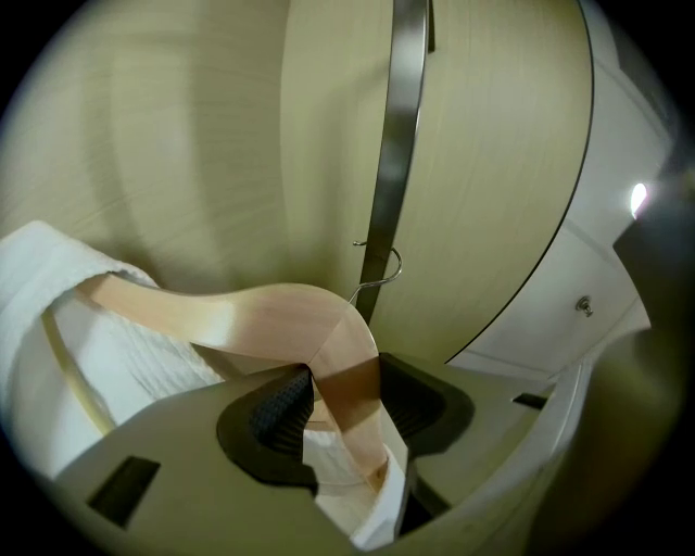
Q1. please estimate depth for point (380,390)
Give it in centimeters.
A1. roughly 8.5 cm

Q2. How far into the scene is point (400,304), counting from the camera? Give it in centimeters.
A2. roughly 40.8 cm

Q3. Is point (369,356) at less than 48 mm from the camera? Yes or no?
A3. no

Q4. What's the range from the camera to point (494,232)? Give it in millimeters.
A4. roughly 222 mm

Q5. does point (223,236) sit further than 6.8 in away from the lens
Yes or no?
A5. yes

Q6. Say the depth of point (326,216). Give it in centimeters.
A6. roughly 34.5 cm

